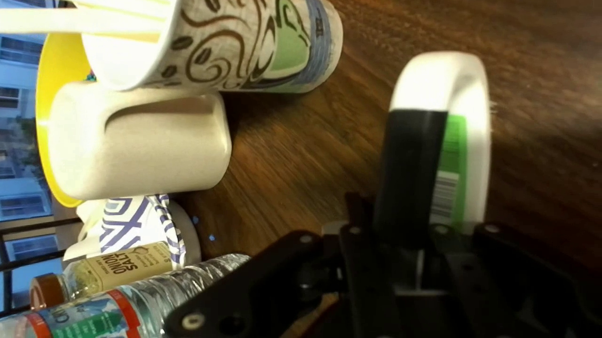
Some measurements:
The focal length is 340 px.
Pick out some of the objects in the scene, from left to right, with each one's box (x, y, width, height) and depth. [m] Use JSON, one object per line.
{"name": "clear plastic water bottle", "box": [0, 254, 249, 84], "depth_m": 0.185}
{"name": "yellow bowl", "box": [36, 33, 55, 174], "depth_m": 0.378}
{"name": "white ceramic mug", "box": [48, 82, 183, 118], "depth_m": 0.209}
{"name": "paper coffee cup", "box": [83, 0, 260, 92], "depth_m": 0.167}
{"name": "blue and white cloth", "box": [99, 194, 87, 73], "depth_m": 0.362}

